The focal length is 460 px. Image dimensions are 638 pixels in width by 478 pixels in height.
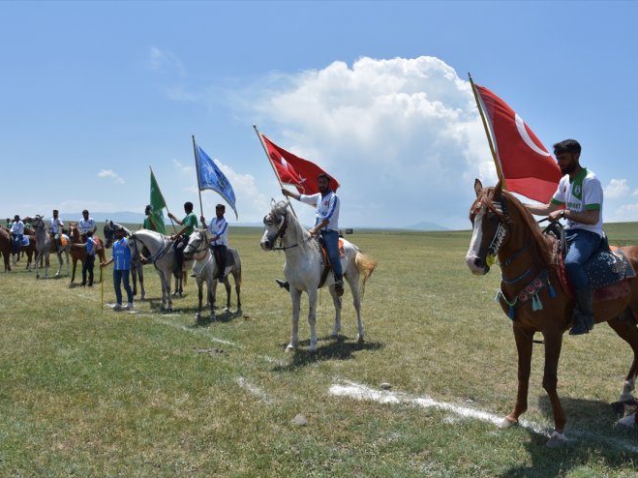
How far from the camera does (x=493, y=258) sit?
194 inches

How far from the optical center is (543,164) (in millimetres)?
6658

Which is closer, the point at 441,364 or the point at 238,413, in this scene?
the point at 238,413

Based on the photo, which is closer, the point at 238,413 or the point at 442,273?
the point at 238,413

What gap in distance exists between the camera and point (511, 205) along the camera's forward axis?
5.24 metres

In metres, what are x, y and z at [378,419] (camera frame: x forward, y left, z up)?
(6.10, -0.78, -2.39)

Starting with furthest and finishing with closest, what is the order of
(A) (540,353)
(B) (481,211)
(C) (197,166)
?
(C) (197,166), (A) (540,353), (B) (481,211)

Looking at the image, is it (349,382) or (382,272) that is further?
(382,272)

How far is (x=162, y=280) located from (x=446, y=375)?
999 centimetres

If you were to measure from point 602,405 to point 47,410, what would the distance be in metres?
7.80

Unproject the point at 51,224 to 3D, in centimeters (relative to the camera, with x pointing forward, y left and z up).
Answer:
(2477, 1409, 74)

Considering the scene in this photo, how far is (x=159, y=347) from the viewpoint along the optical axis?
974 cm

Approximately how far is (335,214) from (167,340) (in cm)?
470

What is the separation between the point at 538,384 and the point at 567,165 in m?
3.86

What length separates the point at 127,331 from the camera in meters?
11.2

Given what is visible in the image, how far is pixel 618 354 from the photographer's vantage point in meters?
9.28

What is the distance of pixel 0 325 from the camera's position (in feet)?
37.9

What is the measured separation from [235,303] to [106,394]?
877 cm

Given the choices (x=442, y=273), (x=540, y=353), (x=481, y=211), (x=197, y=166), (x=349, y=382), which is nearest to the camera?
(x=481, y=211)

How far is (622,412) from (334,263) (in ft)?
18.5

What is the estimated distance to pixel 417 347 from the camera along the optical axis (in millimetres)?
9822

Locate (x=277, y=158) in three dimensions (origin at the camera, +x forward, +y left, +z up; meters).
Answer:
(11.05, 0.99, 1.93)

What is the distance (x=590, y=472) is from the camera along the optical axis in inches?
183
